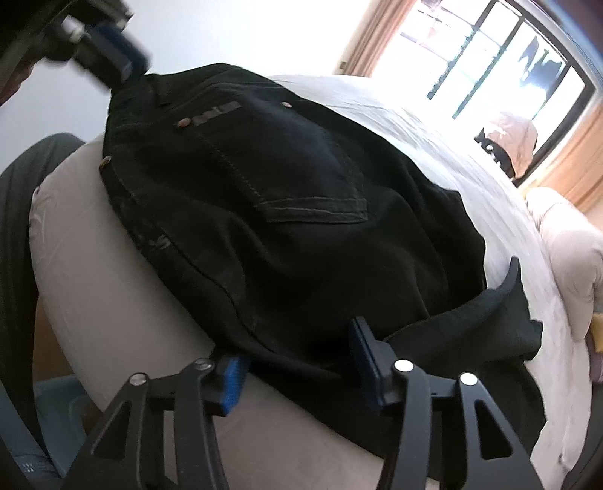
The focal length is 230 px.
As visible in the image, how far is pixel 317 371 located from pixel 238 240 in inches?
2.88

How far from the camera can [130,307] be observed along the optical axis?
3.75 inches

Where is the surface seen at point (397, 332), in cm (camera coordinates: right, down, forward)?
(5.1, 3.8, 11.4)

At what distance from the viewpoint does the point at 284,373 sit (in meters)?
0.095

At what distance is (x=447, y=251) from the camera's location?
6.85 inches

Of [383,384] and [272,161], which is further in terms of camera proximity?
[272,161]

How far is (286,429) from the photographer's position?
0.092m

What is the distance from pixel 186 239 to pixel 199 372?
0.064 meters

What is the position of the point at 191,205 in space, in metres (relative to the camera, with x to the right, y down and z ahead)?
(-0.059, -0.029, 0.113)

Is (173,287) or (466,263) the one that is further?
(466,263)

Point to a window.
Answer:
(501, 60)

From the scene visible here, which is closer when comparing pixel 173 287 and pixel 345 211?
pixel 173 287

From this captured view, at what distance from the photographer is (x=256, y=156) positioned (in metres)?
0.140

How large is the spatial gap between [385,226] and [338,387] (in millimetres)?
107

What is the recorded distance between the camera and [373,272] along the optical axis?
0.127 meters

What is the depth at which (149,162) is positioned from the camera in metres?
0.123

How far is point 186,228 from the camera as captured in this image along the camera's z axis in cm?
10.6

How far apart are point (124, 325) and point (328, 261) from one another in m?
0.114
